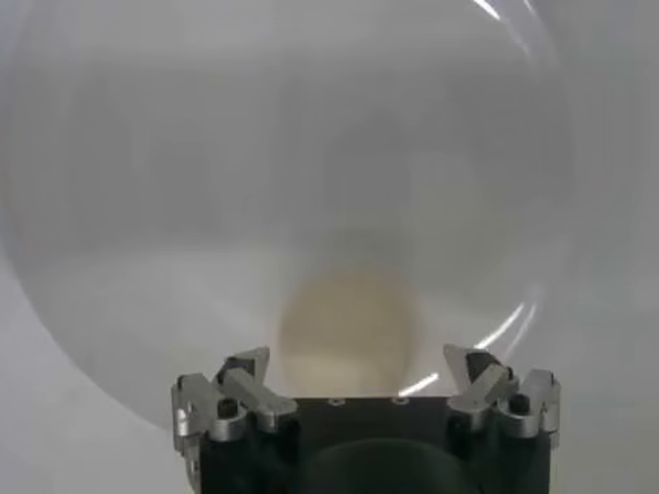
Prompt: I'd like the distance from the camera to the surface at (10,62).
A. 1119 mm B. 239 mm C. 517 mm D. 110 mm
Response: B.

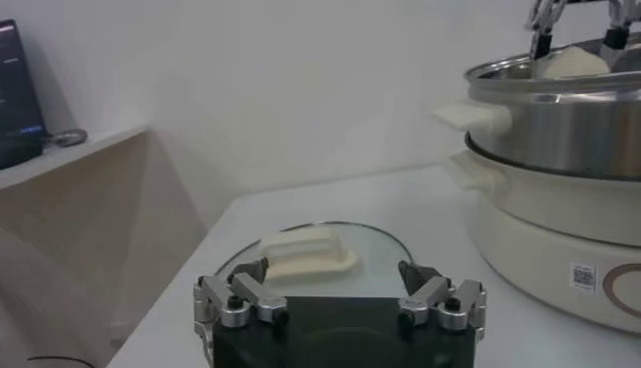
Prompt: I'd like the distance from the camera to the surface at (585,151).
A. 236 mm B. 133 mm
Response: A.

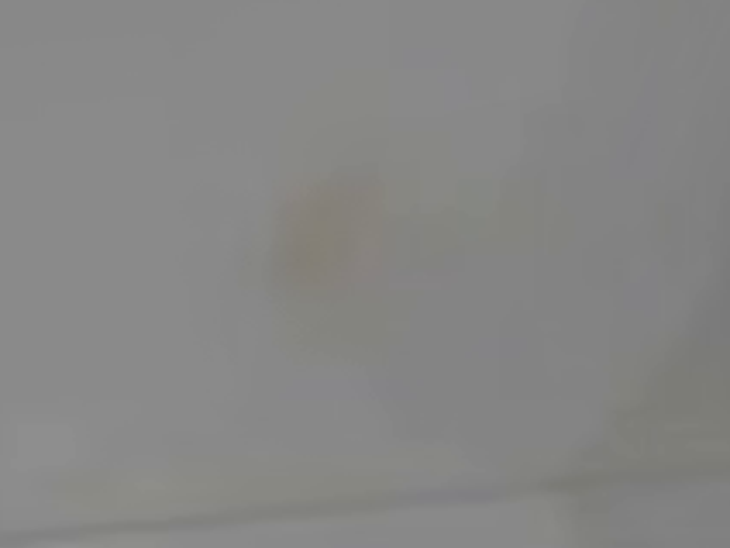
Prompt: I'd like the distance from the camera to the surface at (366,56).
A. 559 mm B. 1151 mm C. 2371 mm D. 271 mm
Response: A.

